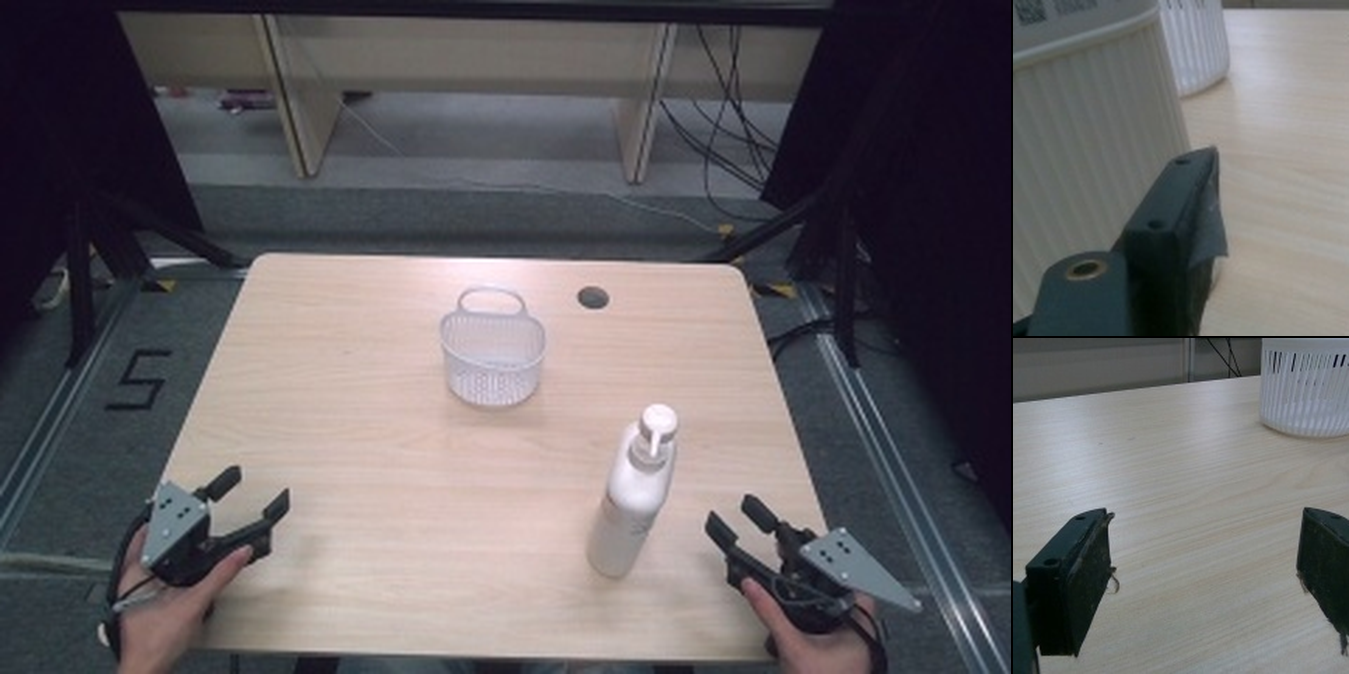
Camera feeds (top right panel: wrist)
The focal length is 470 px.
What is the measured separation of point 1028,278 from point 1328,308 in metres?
0.109

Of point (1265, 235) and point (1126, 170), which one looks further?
point (1265, 235)

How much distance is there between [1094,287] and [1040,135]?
0.093 metres

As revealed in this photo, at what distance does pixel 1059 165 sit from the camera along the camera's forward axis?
0.161 m

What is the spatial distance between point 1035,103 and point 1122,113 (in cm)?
2.9

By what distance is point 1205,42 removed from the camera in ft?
1.227

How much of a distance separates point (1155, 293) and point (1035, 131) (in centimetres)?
9.1

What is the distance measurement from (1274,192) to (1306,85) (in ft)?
0.482

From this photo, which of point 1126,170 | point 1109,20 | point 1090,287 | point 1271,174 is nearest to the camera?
point 1090,287

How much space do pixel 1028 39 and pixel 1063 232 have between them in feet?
0.208

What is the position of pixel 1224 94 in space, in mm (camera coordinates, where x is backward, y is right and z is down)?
(-385, 36, -60)

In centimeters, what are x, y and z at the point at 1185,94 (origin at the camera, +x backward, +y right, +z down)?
(-39.0, 0.5, -6.0)

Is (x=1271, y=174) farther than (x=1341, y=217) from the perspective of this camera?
Yes

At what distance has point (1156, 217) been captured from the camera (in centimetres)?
7.7

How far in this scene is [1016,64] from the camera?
0.466ft

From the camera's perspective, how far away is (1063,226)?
0.168 meters

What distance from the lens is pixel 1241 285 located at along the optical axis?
0.673 ft

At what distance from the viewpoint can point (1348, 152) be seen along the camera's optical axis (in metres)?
0.274

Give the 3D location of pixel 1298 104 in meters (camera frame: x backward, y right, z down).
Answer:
(-0.343, 0.087, -0.047)

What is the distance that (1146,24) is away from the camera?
16.3 cm

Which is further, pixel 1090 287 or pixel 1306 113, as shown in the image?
pixel 1306 113

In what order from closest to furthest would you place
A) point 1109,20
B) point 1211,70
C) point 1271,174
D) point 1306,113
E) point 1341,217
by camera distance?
1. point 1109,20
2. point 1341,217
3. point 1271,174
4. point 1306,113
5. point 1211,70

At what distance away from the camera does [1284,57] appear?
1.418 feet
